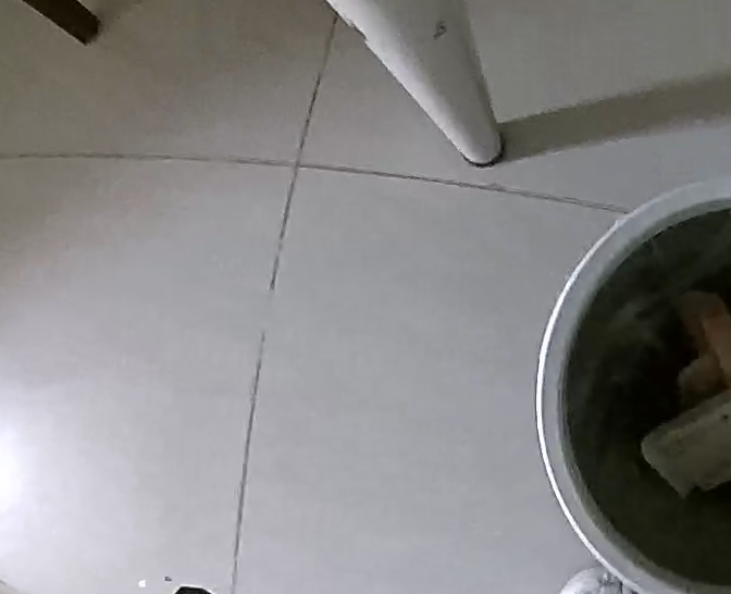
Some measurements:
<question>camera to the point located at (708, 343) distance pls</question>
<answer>approximately 0.45 m</answer>
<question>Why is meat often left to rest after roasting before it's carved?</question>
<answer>Resting lets the juices settle back into the meat, so less of them run out when it's cut.</answer>
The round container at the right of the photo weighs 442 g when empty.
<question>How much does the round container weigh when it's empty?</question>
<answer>The round container weighs 442 g when empty.</answer>
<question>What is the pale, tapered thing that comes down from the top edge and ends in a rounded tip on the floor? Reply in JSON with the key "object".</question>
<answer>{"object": "furniture leg"}</answer>
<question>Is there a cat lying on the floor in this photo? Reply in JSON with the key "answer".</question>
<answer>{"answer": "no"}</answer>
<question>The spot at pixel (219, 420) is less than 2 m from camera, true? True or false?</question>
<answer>true</answer>
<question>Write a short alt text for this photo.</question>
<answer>A pale tiled floor seen from above, with a round open container holding a few items at the right and a tapered white leg at the top.</answer>
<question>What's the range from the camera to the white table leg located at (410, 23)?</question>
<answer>approximately 0.33 m</answer>
